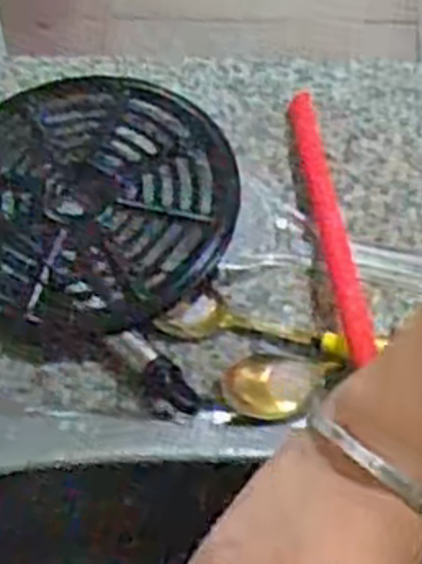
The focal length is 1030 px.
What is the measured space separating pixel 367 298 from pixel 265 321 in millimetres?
54

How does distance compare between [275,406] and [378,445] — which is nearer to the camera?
[378,445]

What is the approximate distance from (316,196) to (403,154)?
5.6 cm

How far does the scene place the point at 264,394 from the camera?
49.1 centimetres

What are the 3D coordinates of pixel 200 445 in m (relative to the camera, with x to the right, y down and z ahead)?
(-0.005, 0.078, 0.489)

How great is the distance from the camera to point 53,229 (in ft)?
1.755

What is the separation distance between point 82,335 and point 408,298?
16.6cm

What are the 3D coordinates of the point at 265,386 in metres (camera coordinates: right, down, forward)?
(0.026, 0.050, 0.491)

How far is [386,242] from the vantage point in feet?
1.790

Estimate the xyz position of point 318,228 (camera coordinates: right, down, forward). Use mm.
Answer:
(56, -28, 551)

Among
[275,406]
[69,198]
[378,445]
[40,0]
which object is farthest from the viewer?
[40,0]

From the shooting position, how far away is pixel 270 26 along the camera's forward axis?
1901mm

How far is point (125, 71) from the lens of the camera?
0.603 meters

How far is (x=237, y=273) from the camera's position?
53.3cm

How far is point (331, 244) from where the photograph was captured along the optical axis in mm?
546

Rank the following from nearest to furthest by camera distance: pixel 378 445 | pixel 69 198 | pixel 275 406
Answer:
pixel 378 445
pixel 275 406
pixel 69 198

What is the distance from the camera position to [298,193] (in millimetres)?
561

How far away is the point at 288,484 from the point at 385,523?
3.5 centimetres

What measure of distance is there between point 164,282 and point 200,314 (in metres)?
0.025

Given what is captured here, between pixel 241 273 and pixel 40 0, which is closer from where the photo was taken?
pixel 241 273

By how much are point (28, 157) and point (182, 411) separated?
167 millimetres

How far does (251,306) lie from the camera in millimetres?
528

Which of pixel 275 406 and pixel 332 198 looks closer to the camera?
pixel 275 406
